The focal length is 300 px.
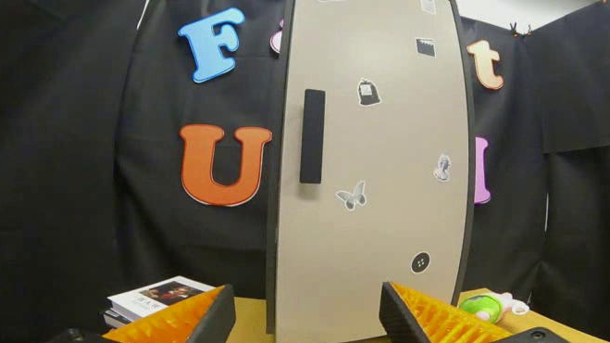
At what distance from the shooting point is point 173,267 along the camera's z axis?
34.68 inches

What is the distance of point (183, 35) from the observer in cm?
99.9

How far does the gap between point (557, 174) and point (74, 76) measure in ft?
6.004

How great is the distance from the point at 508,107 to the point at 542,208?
50.4 cm

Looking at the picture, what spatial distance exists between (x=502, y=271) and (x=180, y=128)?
4.427 feet

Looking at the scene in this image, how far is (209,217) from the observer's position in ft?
2.904

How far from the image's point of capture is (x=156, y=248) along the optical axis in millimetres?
881

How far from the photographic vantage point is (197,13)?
3.377ft

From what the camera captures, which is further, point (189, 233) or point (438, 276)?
point (189, 233)

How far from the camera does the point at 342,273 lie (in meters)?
0.412

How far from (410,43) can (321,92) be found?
20.8 centimetres

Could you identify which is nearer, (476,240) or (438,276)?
(438,276)

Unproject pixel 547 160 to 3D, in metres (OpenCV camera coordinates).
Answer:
(1.025, -0.035, 0.945)

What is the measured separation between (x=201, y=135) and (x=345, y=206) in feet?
2.222

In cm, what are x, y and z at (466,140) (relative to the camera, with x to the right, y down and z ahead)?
(28.9, -6.0, 47.1)

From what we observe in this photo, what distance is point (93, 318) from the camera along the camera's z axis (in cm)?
68.9

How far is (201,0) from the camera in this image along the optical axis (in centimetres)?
104.2

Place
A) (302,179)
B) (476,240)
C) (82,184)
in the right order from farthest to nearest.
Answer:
1. (476,240)
2. (82,184)
3. (302,179)

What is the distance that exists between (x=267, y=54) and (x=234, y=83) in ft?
0.599

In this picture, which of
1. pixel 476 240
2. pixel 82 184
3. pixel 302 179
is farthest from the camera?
pixel 476 240

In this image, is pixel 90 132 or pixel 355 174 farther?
pixel 90 132

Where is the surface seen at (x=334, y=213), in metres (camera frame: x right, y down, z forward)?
(0.041, 0.067, 0.410)

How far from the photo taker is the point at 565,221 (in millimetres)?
814
